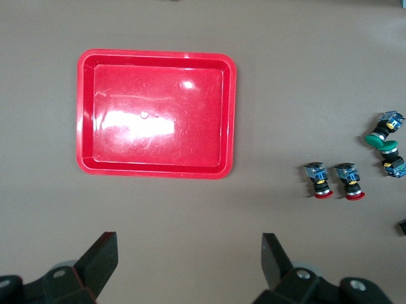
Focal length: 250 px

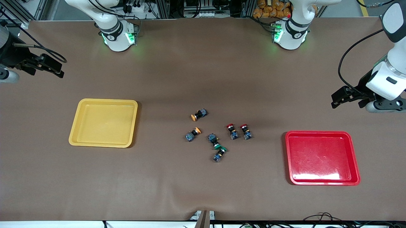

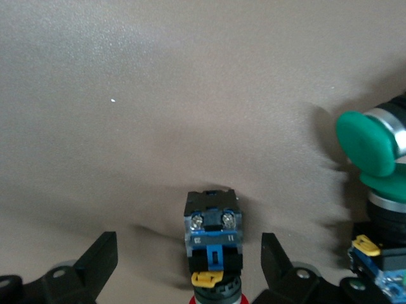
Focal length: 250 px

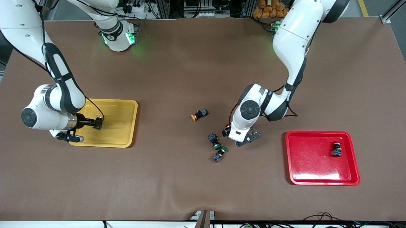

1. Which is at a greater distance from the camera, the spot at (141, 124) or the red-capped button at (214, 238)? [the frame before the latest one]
spot at (141, 124)
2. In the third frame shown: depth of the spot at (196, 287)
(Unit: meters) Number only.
0.133
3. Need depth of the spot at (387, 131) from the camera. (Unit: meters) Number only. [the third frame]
0.117
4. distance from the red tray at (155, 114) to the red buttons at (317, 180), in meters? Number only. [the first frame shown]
0.379
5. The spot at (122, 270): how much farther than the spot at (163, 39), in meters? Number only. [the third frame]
0.031
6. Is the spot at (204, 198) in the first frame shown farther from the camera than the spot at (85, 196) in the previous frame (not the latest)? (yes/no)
Yes
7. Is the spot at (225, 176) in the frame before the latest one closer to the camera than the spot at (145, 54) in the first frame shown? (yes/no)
Yes
